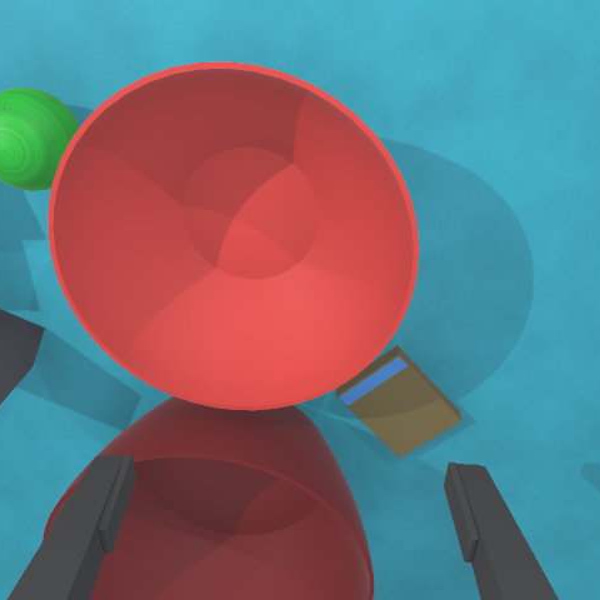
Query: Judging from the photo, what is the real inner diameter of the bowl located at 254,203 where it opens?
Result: Roughly 0.140 m.
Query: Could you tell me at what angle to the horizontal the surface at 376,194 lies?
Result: Roughly 56°.
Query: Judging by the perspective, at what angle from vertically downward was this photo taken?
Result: Roughly 27°.
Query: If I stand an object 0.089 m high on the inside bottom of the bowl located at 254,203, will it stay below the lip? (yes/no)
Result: No.
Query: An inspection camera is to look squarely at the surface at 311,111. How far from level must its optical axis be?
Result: Roughly 33°.
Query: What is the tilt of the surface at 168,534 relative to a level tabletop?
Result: Roughly 70°.
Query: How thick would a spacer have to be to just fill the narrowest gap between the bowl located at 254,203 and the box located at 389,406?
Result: Roughly 0.049 m.
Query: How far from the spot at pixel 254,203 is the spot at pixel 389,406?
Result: Roughly 0.131 m.
